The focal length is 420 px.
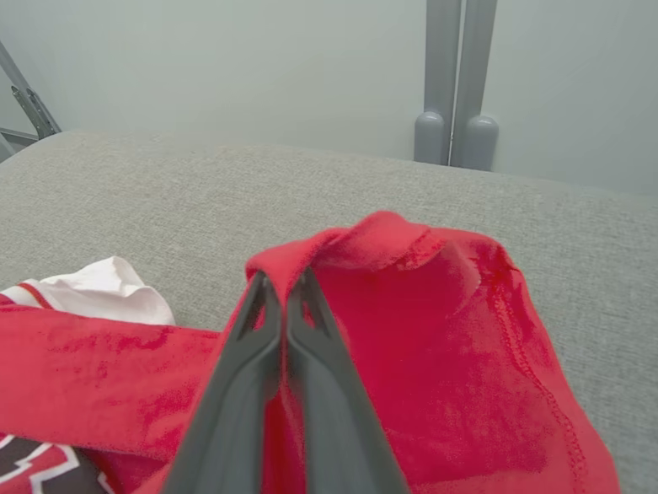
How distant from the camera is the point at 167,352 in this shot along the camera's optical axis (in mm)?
170

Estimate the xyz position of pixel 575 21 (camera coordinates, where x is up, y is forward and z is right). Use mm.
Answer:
(230, 450, 249)

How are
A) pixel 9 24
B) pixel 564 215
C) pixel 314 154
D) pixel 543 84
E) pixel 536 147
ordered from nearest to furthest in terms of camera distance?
1. pixel 564 215
2. pixel 314 154
3. pixel 543 84
4. pixel 536 147
5. pixel 9 24

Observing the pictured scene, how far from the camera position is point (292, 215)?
28.8 centimetres

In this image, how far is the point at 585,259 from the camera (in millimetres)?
241

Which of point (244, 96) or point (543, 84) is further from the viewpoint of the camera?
point (244, 96)

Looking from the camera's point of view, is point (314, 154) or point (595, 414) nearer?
point (595, 414)

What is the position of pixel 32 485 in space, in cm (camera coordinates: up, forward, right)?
(-7.8, 12.1, -9.6)

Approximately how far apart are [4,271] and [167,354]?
0.213m

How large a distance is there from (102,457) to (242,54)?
24.63 inches

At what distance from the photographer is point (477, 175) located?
0.314m

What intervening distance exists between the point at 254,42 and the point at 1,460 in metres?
0.621

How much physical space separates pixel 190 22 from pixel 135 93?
0.820 feet

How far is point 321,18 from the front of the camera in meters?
0.550

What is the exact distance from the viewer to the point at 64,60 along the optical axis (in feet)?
2.691

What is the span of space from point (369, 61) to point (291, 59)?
120 millimetres

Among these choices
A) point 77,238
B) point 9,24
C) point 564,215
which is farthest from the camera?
point 9,24

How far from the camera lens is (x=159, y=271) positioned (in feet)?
0.856

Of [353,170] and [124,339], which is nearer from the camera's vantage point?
[124,339]

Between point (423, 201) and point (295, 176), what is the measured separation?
0.099m

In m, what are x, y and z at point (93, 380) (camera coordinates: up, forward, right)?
(-0.053, 0.151, -0.092)

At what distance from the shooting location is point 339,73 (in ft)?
1.959

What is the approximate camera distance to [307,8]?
1.793 ft
